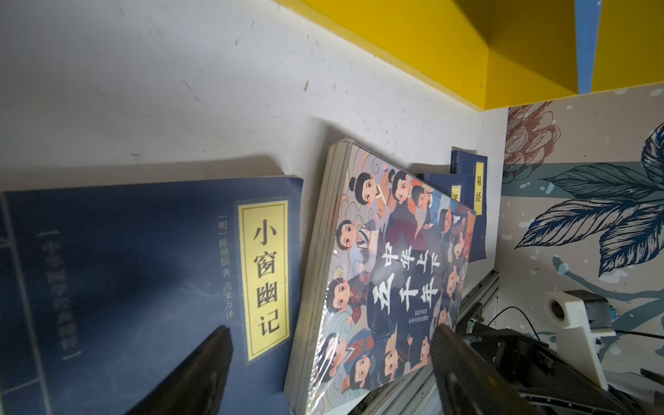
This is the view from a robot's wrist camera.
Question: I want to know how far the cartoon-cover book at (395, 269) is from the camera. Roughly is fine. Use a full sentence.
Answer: Along the camera's viewing axis, the cartoon-cover book at (395, 269) is 21 centimetres out.

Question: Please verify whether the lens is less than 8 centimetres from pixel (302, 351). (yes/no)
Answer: No

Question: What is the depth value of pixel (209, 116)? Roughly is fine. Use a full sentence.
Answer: From the look of it, pixel (209, 116) is 13 centimetres from the camera.

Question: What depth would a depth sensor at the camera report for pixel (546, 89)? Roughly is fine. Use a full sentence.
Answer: The distance between the camera and pixel (546, 89) comes out to 37 centimetres.

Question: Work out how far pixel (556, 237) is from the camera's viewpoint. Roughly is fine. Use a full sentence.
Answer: In camera coordinates, pixel (556, 237) has a depth of 60 centimetres.

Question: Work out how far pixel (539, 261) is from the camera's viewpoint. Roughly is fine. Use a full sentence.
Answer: The depth of pixel (539, 261) is 63 centimetres.

